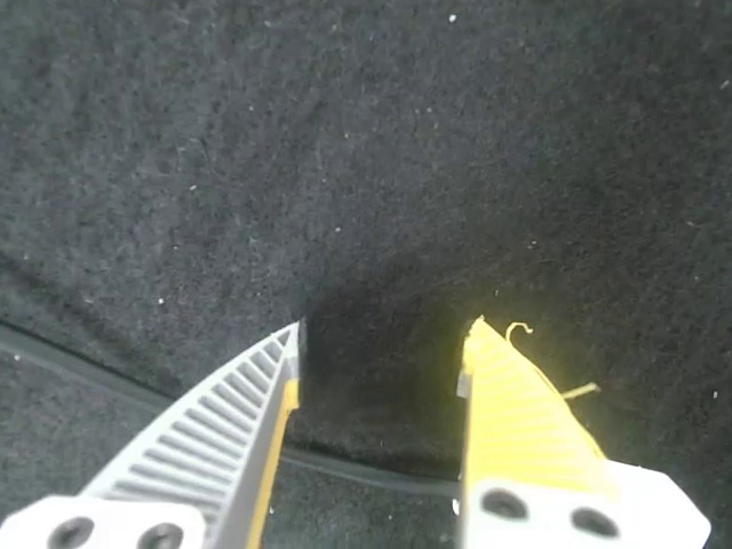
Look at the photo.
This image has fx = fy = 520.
* **the spot at (582, 359) distance to camera:** 13.0 centimetres
* **nearer the camera, the spot at (583, 480) or the spot at (539, 49):** The spot at (583, 480)
* **depth reading for the spot at (630, 244):** 12.3 centimetres
* **d(the spot at (454, 73), the spot at (582, 359)):** 7.6 centimetres
* **range to the spot at (660, 317):** 12.8 centimetres
* **sensor-to-spot at (454, 73) distance:** 11.2 centimetres
